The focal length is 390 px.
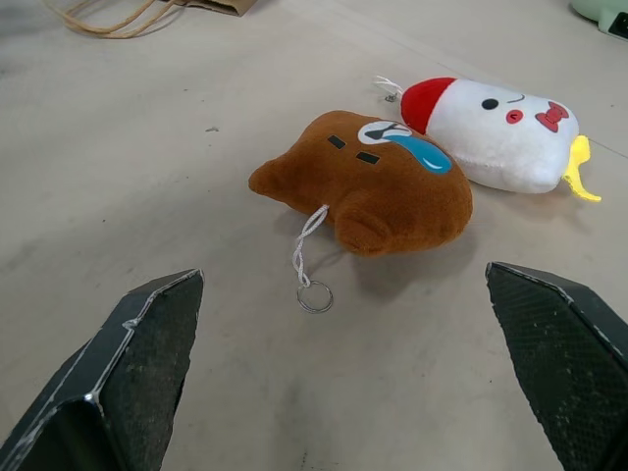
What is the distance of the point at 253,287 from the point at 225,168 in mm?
87

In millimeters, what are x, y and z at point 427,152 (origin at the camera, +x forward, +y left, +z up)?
(185, -57, 39)

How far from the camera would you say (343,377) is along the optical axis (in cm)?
15.8

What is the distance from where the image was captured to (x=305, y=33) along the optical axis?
351 millimetres

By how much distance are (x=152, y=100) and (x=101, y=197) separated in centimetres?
9.6

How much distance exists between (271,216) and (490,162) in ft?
0.41

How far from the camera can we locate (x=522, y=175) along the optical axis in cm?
21.0

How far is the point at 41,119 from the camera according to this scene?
25.5 cm

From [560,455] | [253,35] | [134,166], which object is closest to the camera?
[560,455]

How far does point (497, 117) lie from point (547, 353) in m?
0.17

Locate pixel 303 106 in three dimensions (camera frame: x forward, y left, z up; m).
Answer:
(0.278, 0.004, 0.092)

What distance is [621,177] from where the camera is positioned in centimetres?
23.7

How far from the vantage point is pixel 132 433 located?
0.06m

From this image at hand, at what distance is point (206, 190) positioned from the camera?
0.22 metres

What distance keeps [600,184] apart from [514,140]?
7.2 centimetres

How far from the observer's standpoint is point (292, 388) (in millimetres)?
154

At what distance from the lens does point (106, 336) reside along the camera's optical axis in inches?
2.60

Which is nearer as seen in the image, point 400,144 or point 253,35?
point 400,144

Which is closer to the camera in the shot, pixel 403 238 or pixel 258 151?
pixel 403 238

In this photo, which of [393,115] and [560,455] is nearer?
[560,455]

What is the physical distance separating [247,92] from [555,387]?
269 mm

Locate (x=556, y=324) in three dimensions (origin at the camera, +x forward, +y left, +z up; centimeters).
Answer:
(7.4, -4.8, -1.7)

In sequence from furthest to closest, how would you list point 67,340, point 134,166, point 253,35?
1. point 253,35
2. point 134,166
3. point 67,340
